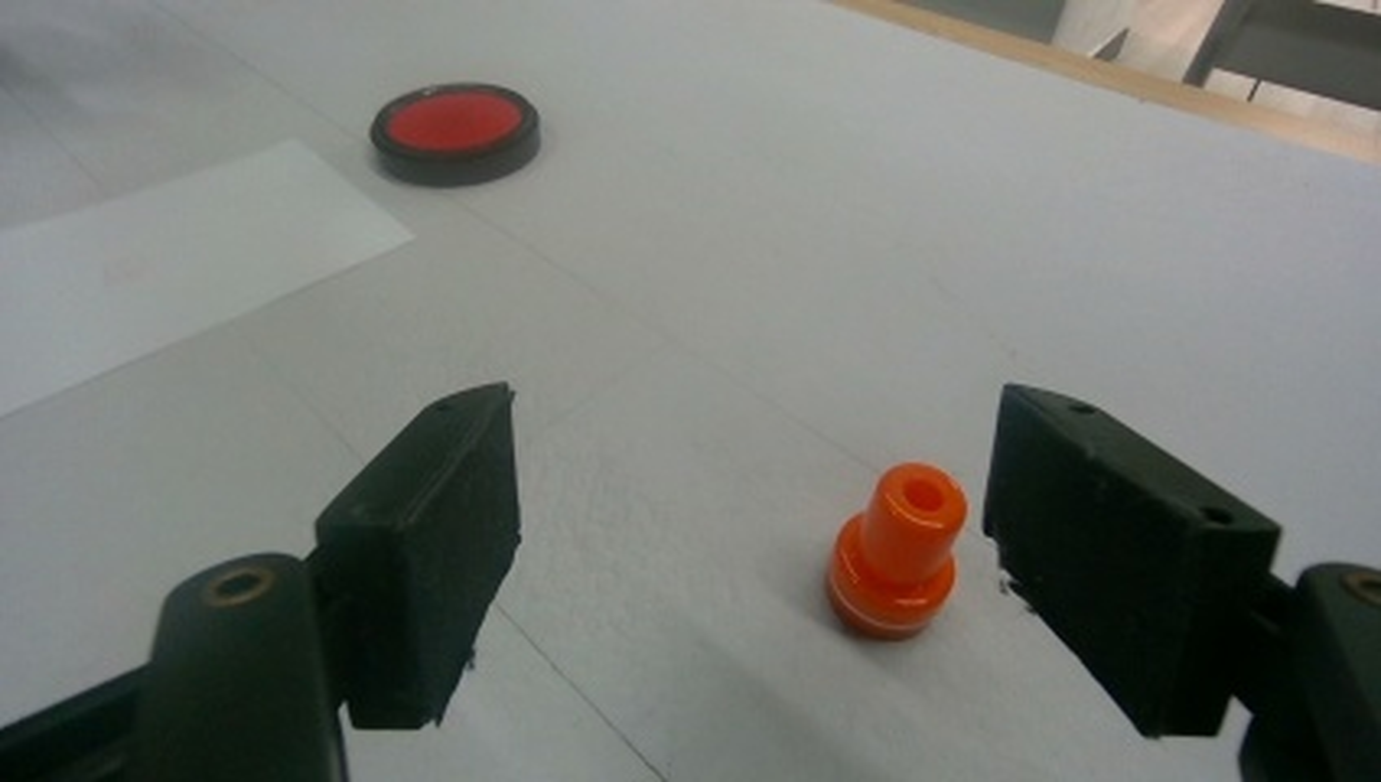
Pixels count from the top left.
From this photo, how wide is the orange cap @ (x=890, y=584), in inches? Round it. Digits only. 1
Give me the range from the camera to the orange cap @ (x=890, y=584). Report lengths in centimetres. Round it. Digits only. 15
